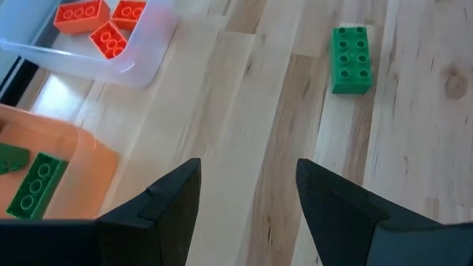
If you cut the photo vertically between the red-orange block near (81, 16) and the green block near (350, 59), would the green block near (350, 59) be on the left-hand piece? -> No.
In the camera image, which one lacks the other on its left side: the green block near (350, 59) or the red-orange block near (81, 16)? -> The red-orange block.
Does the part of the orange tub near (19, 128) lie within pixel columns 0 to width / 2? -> Yes.
